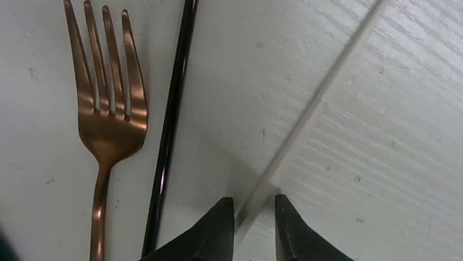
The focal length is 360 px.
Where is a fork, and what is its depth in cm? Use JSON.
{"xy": [113, 108], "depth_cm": 13.5}
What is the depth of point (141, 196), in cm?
15.1
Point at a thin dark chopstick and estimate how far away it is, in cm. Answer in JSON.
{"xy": [184, 28], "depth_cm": 12.5}
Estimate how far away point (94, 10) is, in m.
0.123
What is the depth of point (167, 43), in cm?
12.7
